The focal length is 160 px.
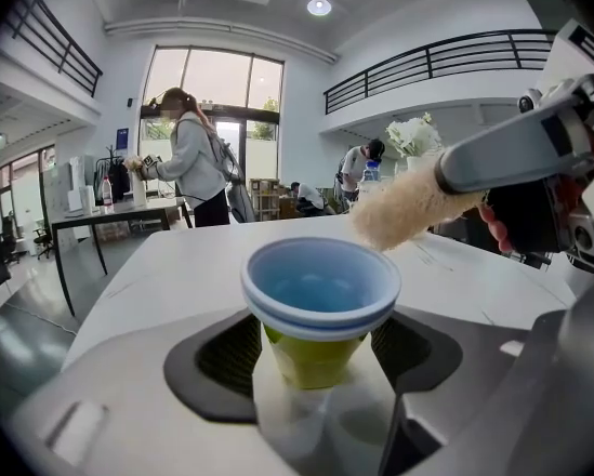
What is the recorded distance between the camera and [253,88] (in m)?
3.32

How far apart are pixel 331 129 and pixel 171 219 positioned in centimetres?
465.3

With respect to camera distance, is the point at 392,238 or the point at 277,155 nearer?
the point at 392,238

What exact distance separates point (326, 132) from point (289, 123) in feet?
3.83

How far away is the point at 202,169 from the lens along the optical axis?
0.93m

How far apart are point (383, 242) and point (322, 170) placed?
16.650 feet

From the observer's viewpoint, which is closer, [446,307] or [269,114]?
[446,307]

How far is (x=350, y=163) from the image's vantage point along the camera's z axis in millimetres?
1952

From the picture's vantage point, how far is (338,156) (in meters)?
4.74

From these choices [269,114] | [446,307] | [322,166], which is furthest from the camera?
[322,166]

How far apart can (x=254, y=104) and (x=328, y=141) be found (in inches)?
93.76

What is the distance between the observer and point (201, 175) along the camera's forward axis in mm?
941

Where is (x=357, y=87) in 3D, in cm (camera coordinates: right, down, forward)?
(141.3, -373.1, 290.3)

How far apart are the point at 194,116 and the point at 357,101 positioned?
3.77m

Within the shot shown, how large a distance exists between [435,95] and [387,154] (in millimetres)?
4089

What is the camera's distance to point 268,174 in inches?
170.48

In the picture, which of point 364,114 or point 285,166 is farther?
point 285,166

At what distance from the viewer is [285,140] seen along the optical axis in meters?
3.97

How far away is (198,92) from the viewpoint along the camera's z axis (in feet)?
9.16

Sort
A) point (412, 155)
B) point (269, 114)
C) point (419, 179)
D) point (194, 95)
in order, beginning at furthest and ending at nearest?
point (269, 114)
point (194, 95)
point (412, 155)
point (419, 179)

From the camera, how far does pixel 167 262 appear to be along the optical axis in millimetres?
236

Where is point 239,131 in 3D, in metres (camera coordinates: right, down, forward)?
(-1.528, -2.698, 3.628)

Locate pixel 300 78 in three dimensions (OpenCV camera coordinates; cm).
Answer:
(-2.7, -456.5, 347.6)
